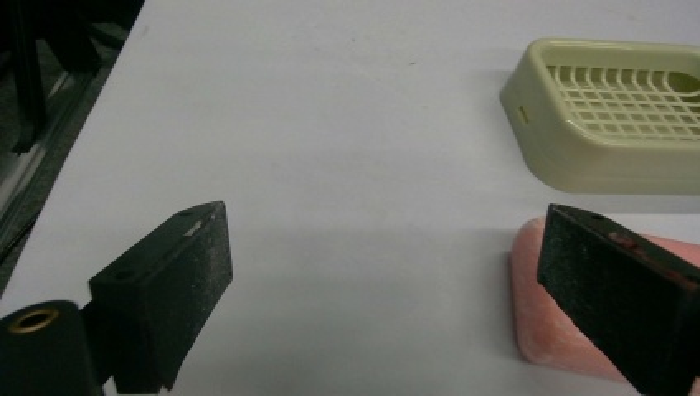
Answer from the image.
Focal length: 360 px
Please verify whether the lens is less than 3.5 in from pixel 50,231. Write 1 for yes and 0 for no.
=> 0
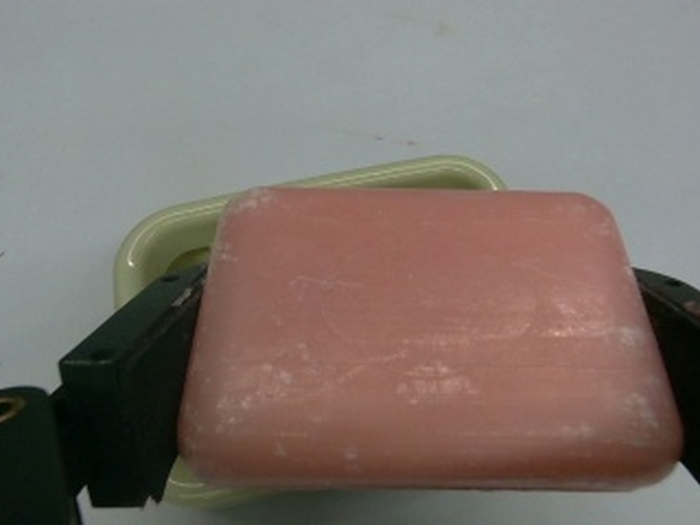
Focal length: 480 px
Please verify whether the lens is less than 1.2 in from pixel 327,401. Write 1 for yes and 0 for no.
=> 0
